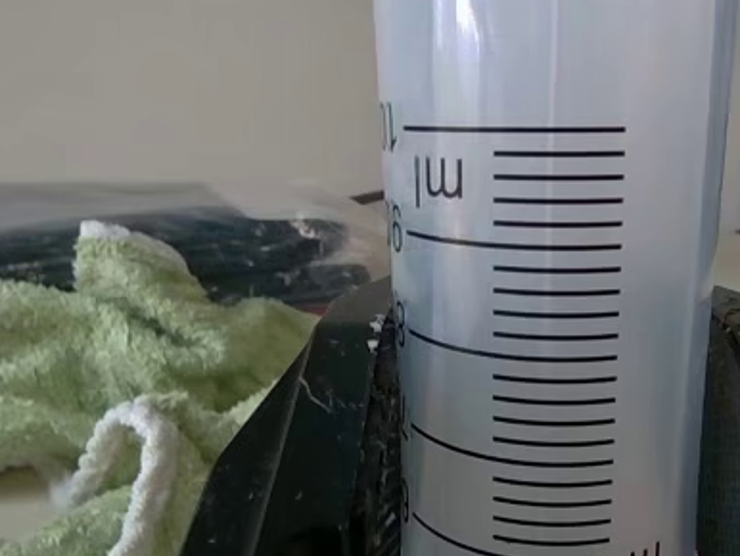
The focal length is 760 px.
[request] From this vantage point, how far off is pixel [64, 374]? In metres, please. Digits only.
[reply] 0.344
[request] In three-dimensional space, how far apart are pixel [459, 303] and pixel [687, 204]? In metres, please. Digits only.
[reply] 0.024
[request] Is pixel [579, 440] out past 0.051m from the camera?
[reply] yes
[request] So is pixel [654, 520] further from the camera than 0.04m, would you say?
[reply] yes
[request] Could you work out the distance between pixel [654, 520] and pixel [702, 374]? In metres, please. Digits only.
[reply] 0.016
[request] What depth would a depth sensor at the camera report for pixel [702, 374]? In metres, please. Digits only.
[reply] 0.076
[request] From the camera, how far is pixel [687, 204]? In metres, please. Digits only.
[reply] 0.068
